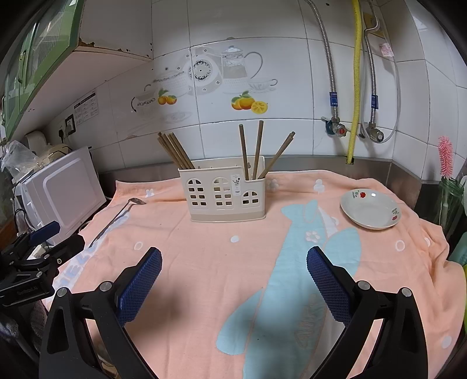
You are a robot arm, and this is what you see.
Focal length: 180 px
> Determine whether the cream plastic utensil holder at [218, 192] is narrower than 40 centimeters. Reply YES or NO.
YES
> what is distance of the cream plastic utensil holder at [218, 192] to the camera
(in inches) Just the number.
15.9
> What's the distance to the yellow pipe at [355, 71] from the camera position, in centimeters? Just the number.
29.1
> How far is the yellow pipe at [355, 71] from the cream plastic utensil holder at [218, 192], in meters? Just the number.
0.482
